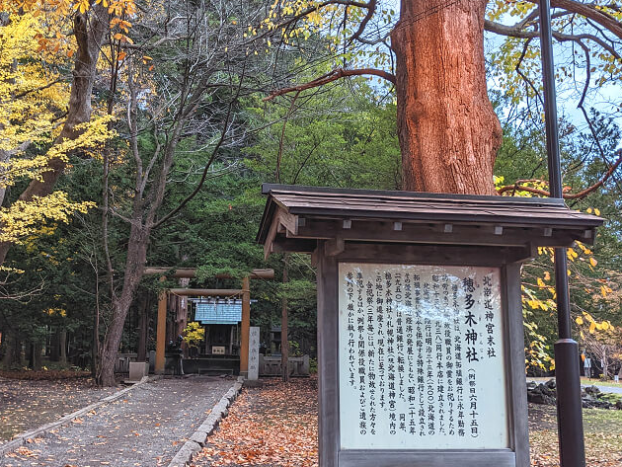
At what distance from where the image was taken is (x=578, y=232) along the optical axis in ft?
13.7

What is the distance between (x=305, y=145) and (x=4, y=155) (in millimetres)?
8292

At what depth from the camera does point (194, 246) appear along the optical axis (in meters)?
20.5

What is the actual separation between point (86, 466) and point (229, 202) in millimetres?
11635

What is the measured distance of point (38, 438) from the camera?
9503 mm

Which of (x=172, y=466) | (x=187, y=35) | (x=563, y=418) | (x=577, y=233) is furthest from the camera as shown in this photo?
(x=187, y=35)

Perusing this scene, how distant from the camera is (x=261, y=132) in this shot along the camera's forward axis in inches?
714

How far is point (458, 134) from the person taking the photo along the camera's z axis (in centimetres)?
675

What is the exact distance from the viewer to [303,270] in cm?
1848

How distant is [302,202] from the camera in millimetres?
3802

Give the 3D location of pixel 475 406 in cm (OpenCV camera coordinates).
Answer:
(107, 113, 421)

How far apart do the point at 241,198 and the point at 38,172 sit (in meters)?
5.76

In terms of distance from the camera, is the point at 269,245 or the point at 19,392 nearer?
the point at 269,245

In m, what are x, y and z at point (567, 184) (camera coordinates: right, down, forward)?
(5.54, -1.07, 14.20)

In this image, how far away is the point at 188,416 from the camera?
12.3 m

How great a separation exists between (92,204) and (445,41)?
11513 millimetres

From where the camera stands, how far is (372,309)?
13.8 feet

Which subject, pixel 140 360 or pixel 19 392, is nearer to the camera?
pixel 19 392

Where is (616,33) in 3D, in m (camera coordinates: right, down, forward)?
(3.65, -2.41, 7.91)

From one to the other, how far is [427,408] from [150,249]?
17.8 meters

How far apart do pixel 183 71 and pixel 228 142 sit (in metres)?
2.37

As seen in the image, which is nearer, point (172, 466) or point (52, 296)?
point (172, 466)

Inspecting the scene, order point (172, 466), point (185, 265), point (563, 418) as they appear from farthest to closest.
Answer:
point (185, 265), point (172, 466), point (563, 418)
